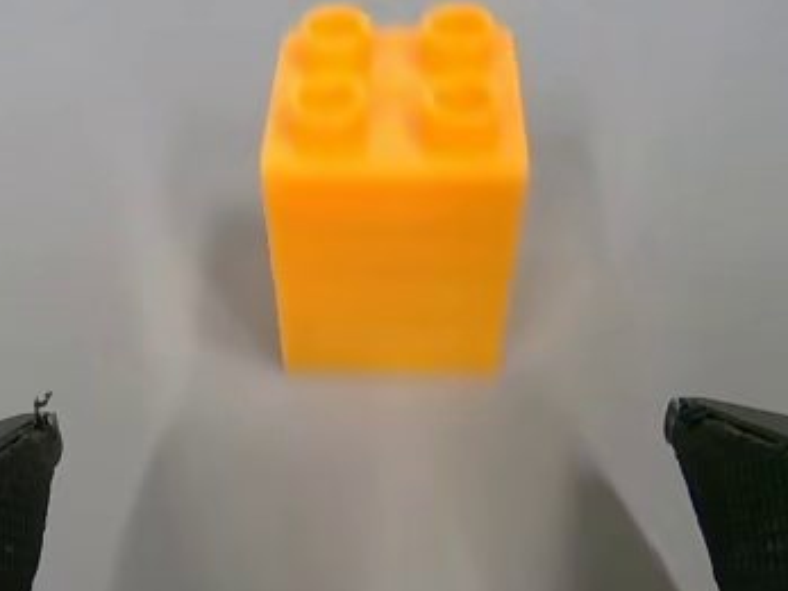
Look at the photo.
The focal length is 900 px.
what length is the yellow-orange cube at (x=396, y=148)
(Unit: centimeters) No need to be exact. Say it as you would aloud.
Four centimetres.

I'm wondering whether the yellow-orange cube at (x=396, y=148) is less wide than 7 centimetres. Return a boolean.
True

